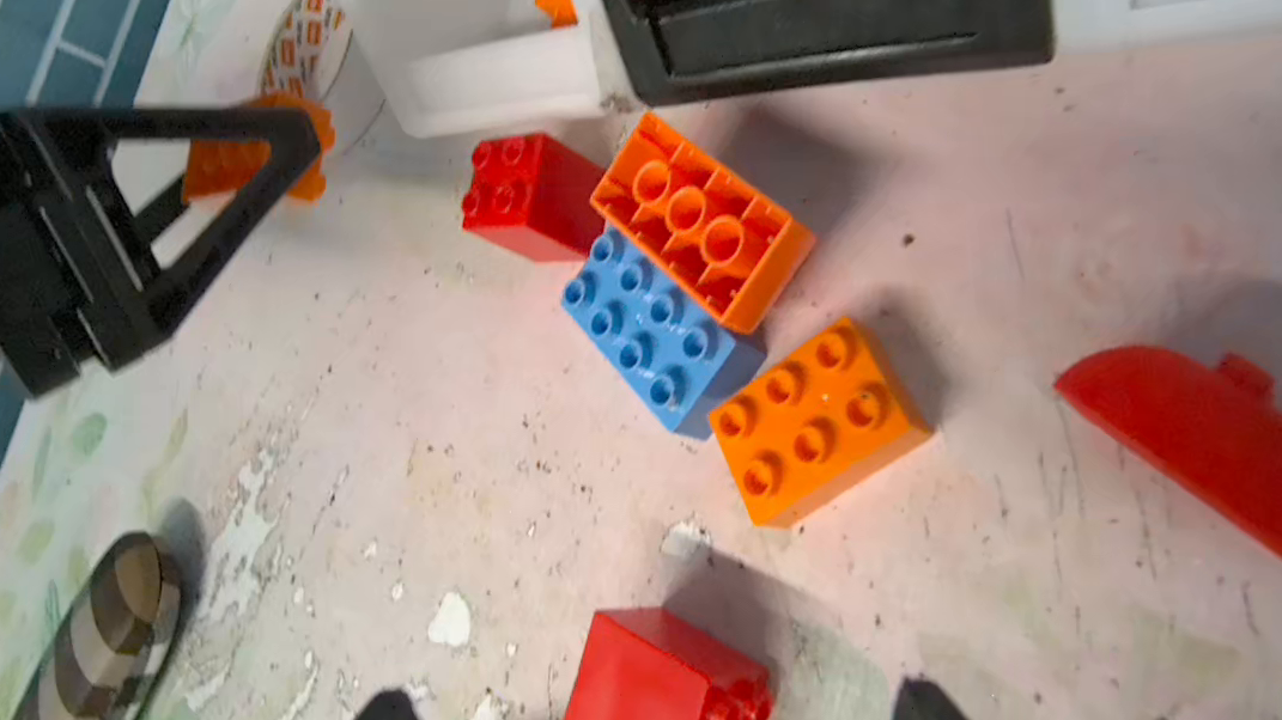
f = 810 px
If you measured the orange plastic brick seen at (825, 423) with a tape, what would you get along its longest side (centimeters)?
4.8 cm
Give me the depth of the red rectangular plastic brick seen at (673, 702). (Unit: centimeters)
19.7 cm
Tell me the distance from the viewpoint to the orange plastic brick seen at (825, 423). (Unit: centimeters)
20.6 cm
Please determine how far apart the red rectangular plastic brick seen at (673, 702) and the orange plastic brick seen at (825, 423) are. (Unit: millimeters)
74 mm
